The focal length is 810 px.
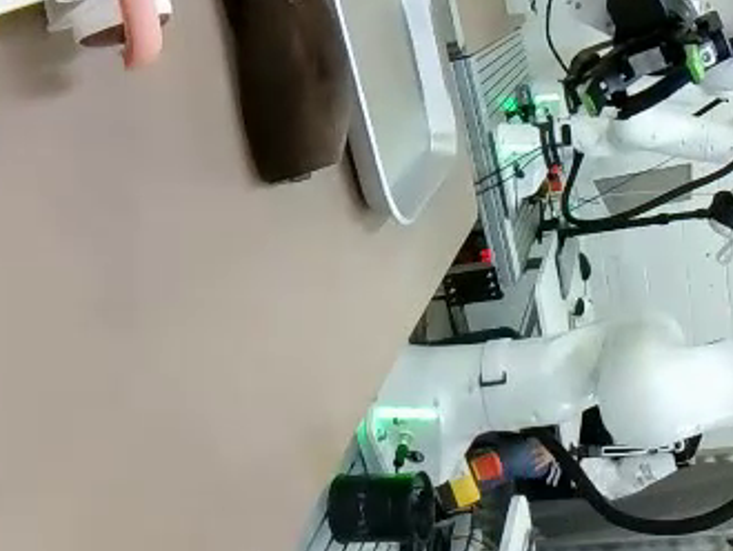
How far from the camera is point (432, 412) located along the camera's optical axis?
0.954 metres

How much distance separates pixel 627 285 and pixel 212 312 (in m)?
3.466

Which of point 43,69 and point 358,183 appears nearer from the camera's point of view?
point 43,69

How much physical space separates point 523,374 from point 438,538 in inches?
13.00

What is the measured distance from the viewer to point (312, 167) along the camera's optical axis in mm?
513

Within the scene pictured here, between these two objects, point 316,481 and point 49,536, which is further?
point 316,481

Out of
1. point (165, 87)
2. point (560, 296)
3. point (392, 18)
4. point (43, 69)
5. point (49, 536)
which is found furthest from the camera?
point (560, 296)

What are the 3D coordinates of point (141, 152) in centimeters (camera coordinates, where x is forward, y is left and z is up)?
(39.8, 11.5, 6.3)

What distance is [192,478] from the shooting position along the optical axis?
405 mm

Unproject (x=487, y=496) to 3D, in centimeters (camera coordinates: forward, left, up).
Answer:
(120.6, -18.5, -34.2)

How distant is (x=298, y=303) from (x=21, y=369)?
0.850 feet

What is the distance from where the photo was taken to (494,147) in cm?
197.7

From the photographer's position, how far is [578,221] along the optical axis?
248.5cm

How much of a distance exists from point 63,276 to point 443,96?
0.644 meters

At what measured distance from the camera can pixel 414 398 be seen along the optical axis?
3.159ft

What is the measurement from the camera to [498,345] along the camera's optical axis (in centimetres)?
95.9

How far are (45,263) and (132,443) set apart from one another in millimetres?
95

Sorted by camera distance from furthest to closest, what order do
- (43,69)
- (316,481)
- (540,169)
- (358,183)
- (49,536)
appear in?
(540,169) > (358,183) > (316,481) > (43,69) > (49,536)

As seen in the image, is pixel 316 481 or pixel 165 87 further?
pixel 316 481

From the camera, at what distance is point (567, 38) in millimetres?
3323

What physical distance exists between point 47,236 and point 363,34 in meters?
0.465

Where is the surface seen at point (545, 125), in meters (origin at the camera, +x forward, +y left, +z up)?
(2.175, -0.491, 0.419)

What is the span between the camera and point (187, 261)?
0.427 meters
